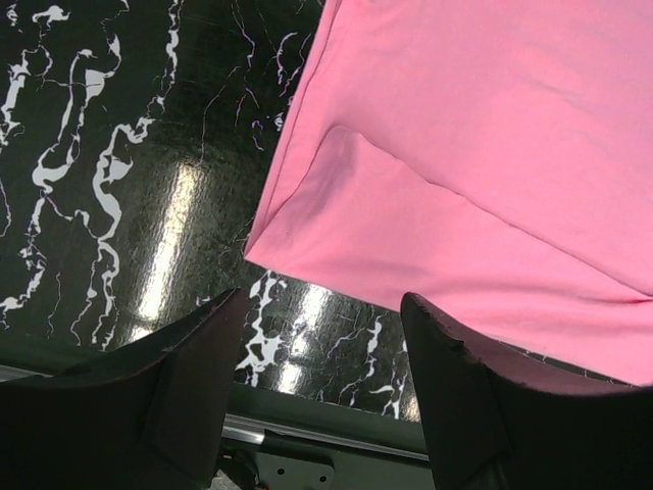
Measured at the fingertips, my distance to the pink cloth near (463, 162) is 10 in.
